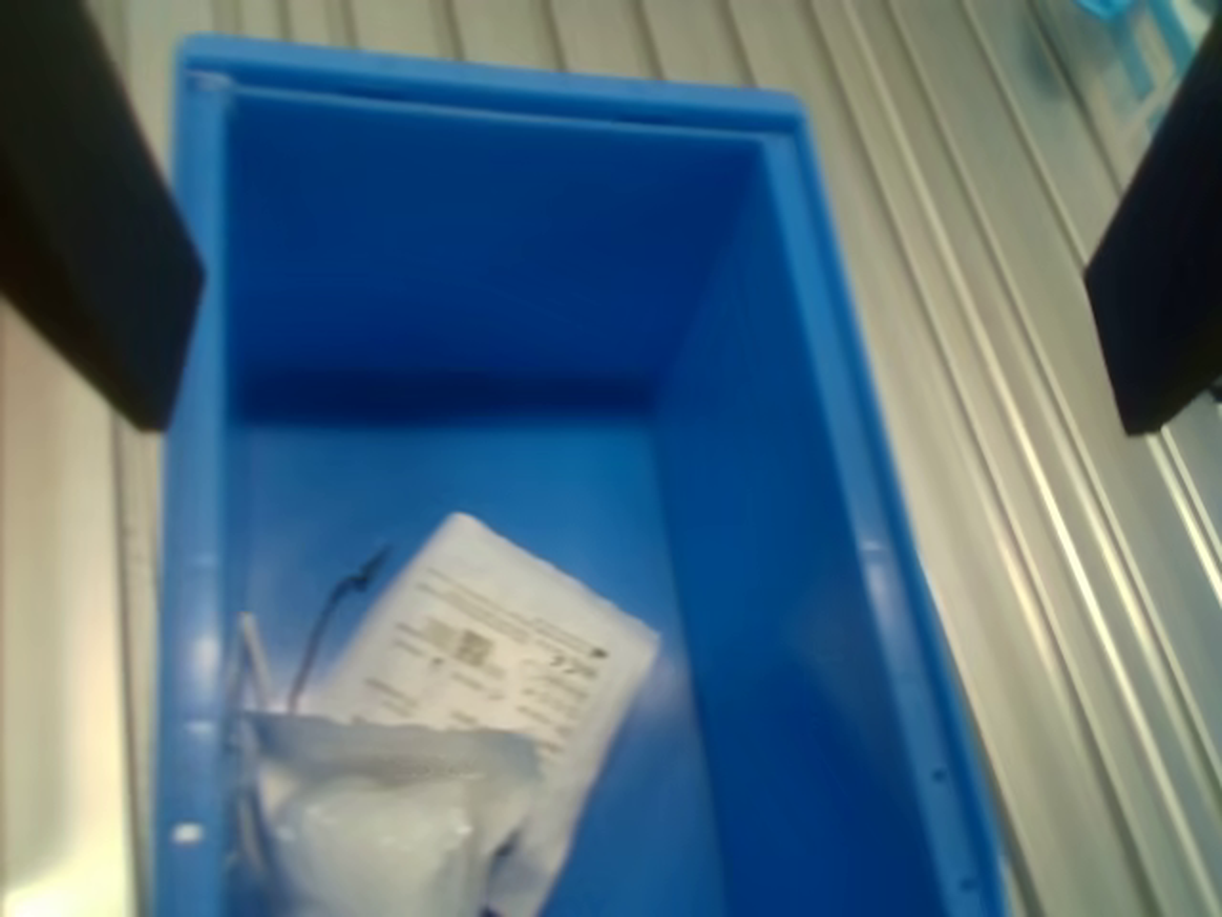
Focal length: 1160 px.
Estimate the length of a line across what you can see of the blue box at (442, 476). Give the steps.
True span: about 14.8 cm
Endpoints: (166, 475), (894, 479)
Span in the image = sqrt((894 - 166)^2 + (479 - 475)^2) = 728 px
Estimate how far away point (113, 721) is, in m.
0.309
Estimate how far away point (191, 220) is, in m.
0.244
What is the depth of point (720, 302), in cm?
32.8
